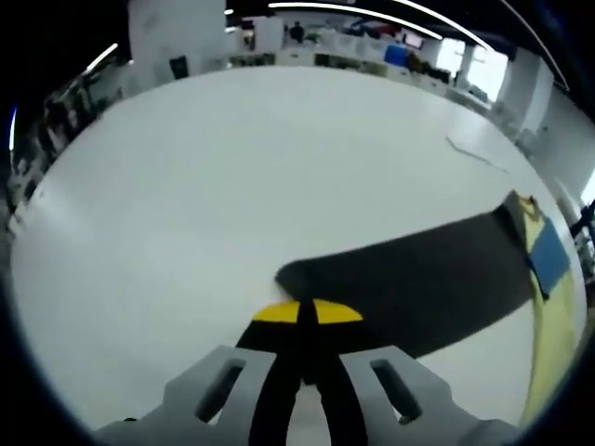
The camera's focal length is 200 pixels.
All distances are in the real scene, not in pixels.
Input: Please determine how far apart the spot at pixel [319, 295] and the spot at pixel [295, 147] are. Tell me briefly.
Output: They're about 17.6 cm apart.
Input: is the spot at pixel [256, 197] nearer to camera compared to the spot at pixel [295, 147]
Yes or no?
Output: Yes.
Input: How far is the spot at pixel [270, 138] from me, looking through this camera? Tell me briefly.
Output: 24.0 cm or so.
